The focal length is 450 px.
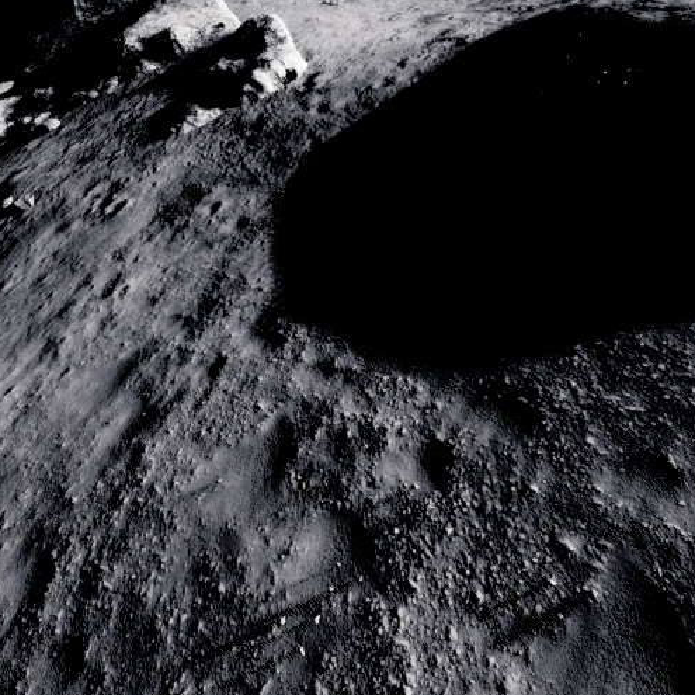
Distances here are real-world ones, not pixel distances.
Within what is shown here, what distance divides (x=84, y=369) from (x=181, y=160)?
11.4 meters

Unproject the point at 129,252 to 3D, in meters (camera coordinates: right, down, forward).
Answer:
(-5.77, -2.54, 12.46)

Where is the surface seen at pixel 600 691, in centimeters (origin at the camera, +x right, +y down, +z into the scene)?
(174, 237, 294)

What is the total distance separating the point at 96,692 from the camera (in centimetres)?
426

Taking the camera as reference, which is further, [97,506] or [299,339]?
[299,339]

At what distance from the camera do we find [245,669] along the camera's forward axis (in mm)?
3911

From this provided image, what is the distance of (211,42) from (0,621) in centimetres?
3301

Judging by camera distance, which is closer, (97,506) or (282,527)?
(282,527)

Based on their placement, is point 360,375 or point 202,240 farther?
point 202,240

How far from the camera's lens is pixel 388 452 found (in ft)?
16.5

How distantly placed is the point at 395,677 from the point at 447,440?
226cm

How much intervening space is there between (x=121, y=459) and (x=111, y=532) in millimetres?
1118

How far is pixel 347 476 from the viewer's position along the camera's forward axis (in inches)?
195

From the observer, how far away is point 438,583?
383 centimetres

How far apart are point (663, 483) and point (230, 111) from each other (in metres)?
21.2

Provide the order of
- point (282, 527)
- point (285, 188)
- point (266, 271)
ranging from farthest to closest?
point (285, 188), point (266, 271), point (282, 527)

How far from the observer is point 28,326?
10890 mm

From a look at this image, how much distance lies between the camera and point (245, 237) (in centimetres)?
1118

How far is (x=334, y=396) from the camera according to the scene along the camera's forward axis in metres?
5.98

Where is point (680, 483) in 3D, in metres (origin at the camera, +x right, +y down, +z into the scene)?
(2.83, 1.16, 3.63)

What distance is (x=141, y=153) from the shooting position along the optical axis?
19.2 meters

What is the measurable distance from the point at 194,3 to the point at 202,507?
129 feet

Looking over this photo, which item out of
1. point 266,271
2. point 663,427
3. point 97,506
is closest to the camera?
point 663,427
